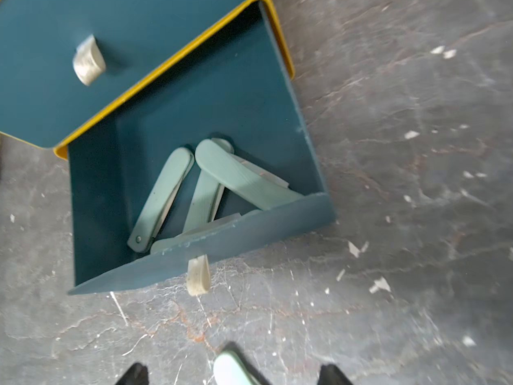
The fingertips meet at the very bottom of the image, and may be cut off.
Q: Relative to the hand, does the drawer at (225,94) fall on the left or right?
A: Hmm, left.
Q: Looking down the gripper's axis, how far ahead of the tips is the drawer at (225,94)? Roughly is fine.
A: 0.19 meters more.
